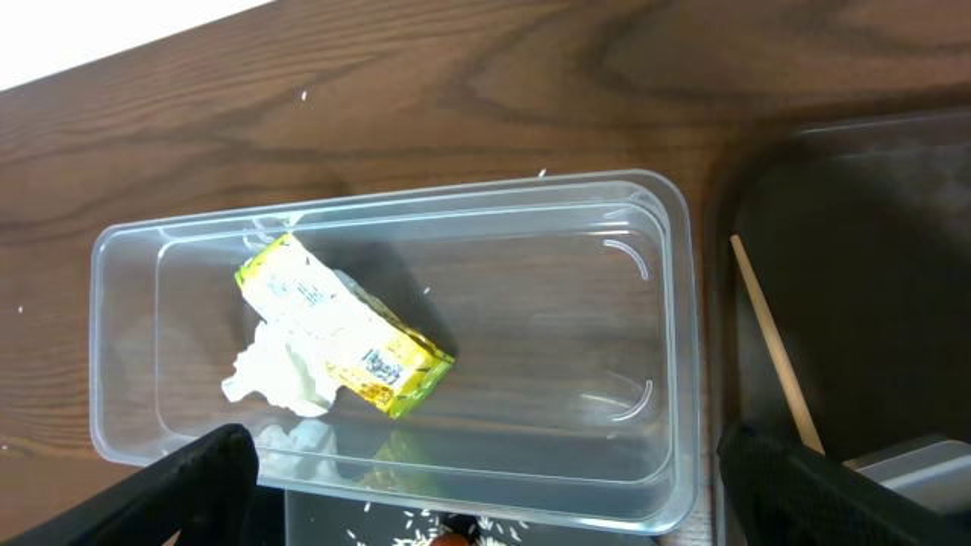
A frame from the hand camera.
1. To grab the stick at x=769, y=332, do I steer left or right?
right
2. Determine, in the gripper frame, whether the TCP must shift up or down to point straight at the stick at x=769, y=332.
down
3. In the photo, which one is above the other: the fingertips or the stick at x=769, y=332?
the stick at x=769, y=332
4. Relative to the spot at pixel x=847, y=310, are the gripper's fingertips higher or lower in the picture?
lower
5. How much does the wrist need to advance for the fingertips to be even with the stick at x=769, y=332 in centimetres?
around 13.9 centimeters
